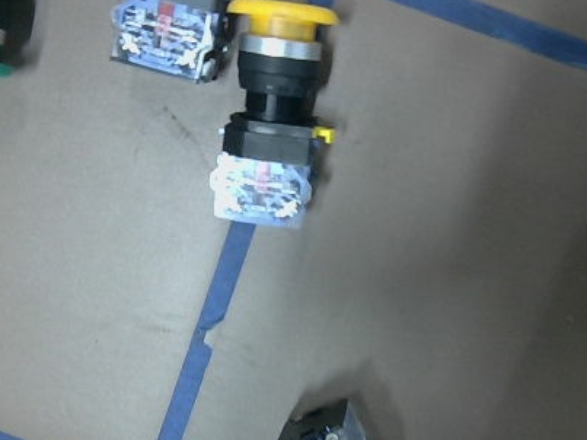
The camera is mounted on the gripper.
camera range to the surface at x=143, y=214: 27.7 cm.
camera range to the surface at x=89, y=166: 27.6 cm.
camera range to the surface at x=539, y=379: 27.3 cm.
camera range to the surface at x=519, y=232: 26.4 cm.
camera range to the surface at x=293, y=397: 28.5 cm.
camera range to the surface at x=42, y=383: 29.5 cm.
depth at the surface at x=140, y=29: 23.7 cm.
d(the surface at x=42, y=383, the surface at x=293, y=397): 11.1 cm.
